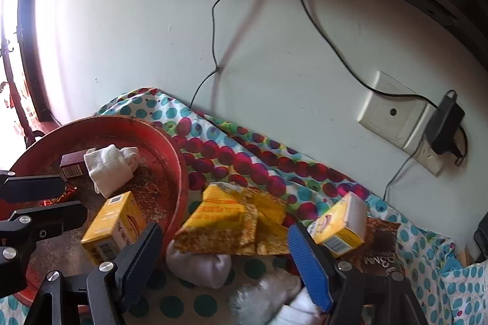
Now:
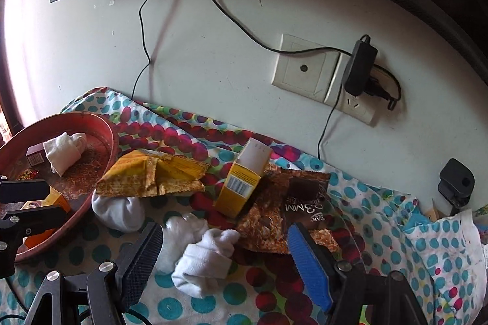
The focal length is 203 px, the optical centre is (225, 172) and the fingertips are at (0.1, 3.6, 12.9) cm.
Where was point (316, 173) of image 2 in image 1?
[388, 222]
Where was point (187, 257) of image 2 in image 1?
[287, 322]
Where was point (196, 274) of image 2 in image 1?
out of view
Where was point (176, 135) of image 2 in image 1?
[249, 163]
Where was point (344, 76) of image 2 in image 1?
[427, 128]
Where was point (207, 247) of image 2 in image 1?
[308, 311]
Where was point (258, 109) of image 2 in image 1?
[336, 144]
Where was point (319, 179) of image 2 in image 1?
[391, 230]
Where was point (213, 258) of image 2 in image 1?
[313, 321]
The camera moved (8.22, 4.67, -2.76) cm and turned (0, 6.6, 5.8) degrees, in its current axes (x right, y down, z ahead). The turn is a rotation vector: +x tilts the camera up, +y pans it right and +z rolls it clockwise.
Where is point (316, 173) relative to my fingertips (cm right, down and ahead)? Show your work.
Match in image 1: (388, 222)
Lens distortion: too large to triangulate
Depth by eye ≈ 25.7 cm
Right of the camera ≈ 12.4 cm
Down from the camera ≈ 0.1 cm
From the fingertips = (right, down, depth) − fingertips = (12.4, 0.1, 25.7) − (0.1, 3.6, 12.9) = (12.3, -3.5, 12.8) cm
Would the fingertips close on that exact spot? no
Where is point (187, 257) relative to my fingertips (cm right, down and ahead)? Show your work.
Match in image 1: (287, 322)
Lens distortion: too large to triangulate
Depth by eye ≈ 16.3 cm
Right of the camera ≈ -3.2 cm
Down from the camera ≈ 7.4 cm
From the fingertips = (right, down, depth) − fingertips = (-3.2, 7.4, 16.3) − (0.1, 3.6, 12.9) = (-3.3, 3.8, 3.4) cm
Would the fingertips close on that exact spot? no
